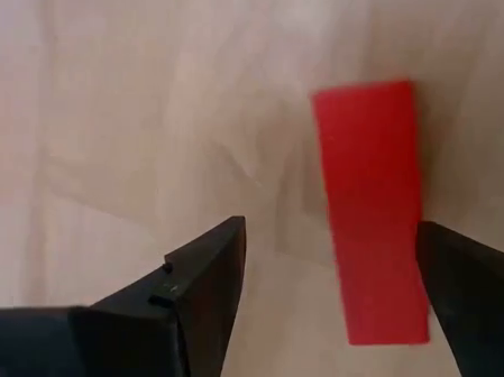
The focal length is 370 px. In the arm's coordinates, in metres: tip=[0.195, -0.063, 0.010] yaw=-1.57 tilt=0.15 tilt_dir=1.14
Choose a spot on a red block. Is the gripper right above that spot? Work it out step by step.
Red block: pixel (370, 208)
Going straight down, the gripper lands at: (339, 221)
Offset right in the image ≈ 0.010 m
Offset up in the image ≈ 0.005 m
Image right, in the arm's axes = (cos(yaw), sin(yaw)) = (cos(-1.57), sin(-1.57)) = (0.001, -1.000)
Image up, in the arm's axes = (-sin(yaw), cos(yaw)) = (1.000, 0.001)
Move = offset right · image right + offset up · image up = 0.010 · (0.001, -1.000) + 0.005 · (1.000, 0.001) = (0.005, -0.010) m
New position = tip + move = (0.195, -0.063) + (0.005, -0.010) = (0.200, -0.073) m
Length of the move = √(0.005² + (-0.010)²) = 0.011 m
Lined up (within 0.02 m)? 0.011 < 0.02, so yes
